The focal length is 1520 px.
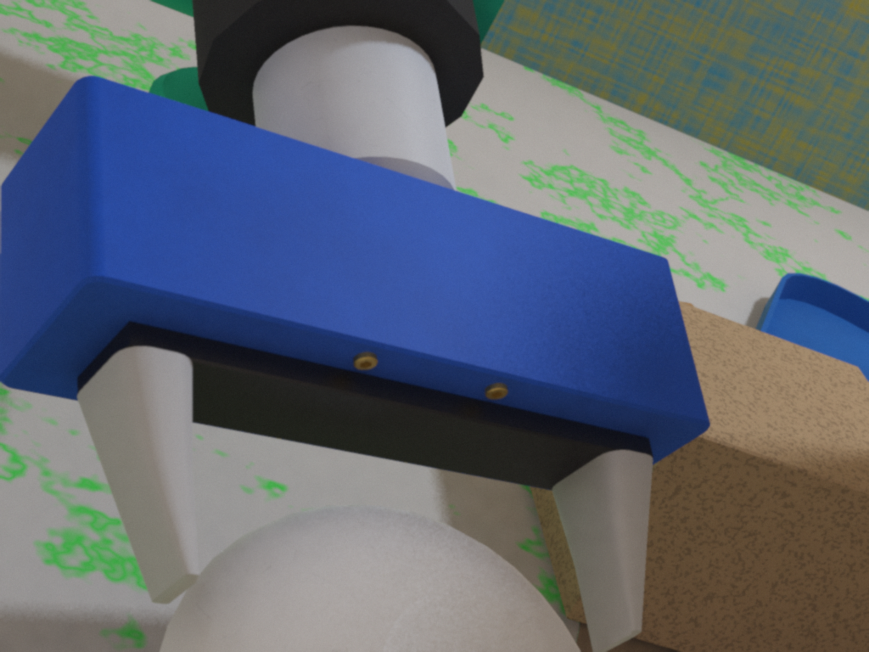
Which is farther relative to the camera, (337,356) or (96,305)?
(337,356)

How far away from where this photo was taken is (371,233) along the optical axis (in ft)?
1.05

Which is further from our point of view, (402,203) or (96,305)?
(402,203)

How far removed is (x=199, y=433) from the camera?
48.3 centimetres

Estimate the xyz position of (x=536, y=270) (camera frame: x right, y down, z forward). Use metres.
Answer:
(0.023, -0.013, 0.347)

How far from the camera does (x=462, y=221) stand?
0.34 metres

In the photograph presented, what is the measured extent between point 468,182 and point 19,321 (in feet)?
1.72

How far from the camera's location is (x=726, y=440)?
0.45 metres

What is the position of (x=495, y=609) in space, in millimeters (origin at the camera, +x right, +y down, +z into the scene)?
(12, 55, 296)

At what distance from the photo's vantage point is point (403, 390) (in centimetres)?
31.7

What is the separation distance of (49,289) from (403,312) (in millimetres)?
72

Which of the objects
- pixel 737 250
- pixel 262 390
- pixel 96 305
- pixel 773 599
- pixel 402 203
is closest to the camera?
pixel 96 305

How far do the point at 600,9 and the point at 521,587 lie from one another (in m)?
0.80

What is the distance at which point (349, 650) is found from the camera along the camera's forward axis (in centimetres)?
27.3

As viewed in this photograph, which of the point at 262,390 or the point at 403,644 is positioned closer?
the point at 403,644

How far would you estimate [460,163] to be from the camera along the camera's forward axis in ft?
2.70

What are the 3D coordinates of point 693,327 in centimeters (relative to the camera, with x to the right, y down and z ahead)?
(9.0, 0.0, 52.6)

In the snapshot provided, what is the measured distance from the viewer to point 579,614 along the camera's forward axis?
47.7 cm

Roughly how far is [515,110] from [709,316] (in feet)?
1.45

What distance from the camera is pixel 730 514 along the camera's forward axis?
1.525 ft

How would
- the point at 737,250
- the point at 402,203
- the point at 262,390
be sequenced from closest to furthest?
the point at 262,390 → the point at 402,203 → the point at 737,250

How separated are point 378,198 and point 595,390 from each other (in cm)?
6.5
